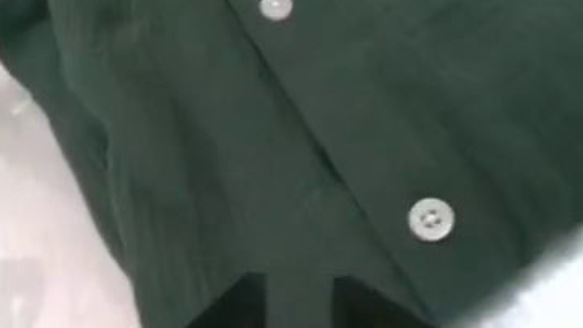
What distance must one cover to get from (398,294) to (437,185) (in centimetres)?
3.8

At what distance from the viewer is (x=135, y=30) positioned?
24.2cm

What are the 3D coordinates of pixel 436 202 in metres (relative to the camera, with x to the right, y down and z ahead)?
(0.046, 0.013, 0.173)

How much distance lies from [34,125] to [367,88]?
20.7cm

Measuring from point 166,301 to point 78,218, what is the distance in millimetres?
91

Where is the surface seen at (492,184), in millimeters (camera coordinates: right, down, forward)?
(63, 7, 172)

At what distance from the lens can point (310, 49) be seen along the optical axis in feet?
0.703

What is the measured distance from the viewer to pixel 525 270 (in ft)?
0.546

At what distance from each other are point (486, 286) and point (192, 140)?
121mm

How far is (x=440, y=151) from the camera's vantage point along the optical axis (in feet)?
0.592

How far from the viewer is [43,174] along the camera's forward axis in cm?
27.8

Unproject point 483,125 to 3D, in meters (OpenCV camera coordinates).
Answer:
(0.063, -0.012, 0.181)

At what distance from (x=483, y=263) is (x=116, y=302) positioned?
146 millimetres

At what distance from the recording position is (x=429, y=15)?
0.211 m

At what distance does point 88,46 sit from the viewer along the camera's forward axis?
24.2 cm

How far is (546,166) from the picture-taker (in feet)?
0.559

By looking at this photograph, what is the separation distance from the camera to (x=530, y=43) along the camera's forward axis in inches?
7.50

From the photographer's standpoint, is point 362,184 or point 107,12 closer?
point 362,184

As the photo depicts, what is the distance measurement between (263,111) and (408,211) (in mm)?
70

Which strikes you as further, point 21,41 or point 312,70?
point 21,41

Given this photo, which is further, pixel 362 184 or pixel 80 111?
pixel 80 111
